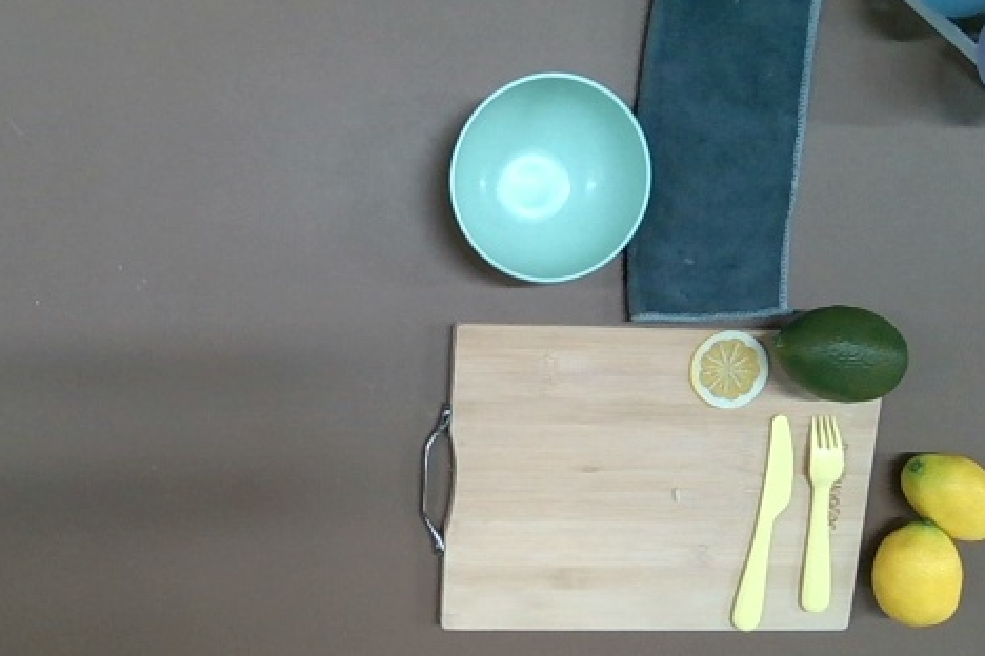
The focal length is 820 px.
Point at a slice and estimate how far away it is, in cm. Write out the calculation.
Location: (731, 371)
Edge pixels: (729, 331), (729, 408)
Size in the image = 408 − 331 = 77 px
Physical size ≈ 5.8 cm
Distance from the camera = focal length × physical size ÷ size in the image = 820 × 5.8 ÷ 77 = 61.8 cm
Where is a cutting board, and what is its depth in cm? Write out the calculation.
Location: (605, 488)
Edge pixels: (452, 476), (867, 481)
Size in the image = √((867 − 452)² + (481 − 476)²) = 415 px
Physical size ≈ 32.2 cm
Distance from the camera = focal length × physical size ÷ size in the image = 820 × 32.2 ÷ 415 = 63.6 cm
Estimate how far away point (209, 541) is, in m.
0.614
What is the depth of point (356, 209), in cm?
57.7
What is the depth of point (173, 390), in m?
0.593
